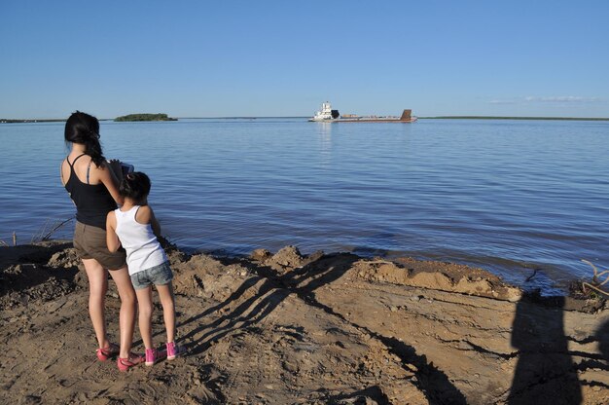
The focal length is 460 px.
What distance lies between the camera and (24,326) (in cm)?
429

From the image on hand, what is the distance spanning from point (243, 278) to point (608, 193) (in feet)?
43.5

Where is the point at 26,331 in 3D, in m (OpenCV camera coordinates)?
(-2.54, 1.18, 4.18)

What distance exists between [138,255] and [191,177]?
1468cm

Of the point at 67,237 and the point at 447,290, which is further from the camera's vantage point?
the point at 67,237

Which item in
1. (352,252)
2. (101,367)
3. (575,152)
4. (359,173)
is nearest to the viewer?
(101,367)

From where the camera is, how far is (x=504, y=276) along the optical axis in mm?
7023

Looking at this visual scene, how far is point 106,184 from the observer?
334 centimetres

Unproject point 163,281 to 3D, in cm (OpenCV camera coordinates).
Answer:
(-109, 62, 355)

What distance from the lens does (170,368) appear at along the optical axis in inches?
140

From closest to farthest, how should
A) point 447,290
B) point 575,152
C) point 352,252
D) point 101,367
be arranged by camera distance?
point 101,367
point 447,290
point 352,252
point 575,152

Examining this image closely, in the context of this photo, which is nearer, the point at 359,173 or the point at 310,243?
the point at 310,243

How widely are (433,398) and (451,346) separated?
85 cm

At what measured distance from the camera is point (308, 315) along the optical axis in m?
4.52

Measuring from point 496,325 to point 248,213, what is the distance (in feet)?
25.3

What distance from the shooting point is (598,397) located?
335cm

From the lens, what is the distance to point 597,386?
135 inches

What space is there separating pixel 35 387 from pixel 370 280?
366 centimetres

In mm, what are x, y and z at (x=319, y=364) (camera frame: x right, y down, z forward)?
(120, 1286, 3623)

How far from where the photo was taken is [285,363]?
142 inches

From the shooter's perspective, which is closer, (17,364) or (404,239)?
(17,364)

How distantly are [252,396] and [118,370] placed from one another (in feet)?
3.71

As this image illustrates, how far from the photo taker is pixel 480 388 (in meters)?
3.53
